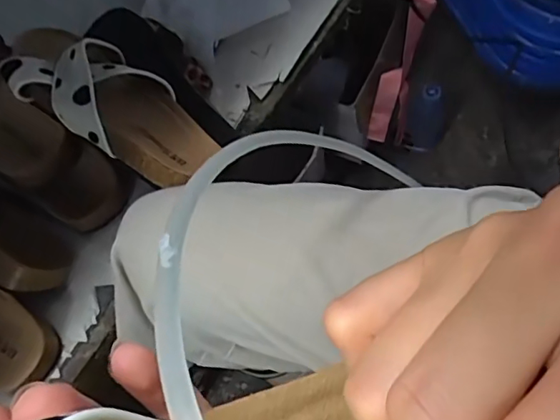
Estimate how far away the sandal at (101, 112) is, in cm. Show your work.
Edge pixels: (16, 40), (205, 161)
Actual span ≈ 19.7 cm
Span in pixels = sqrt((205 - 16)^2 + (161 - 40)^2) = 224 px
Focal length ≈ 530 px
Depth = focal length * actual span / span in pixels = 530 * 19.7 / 224 = 46.6 cm
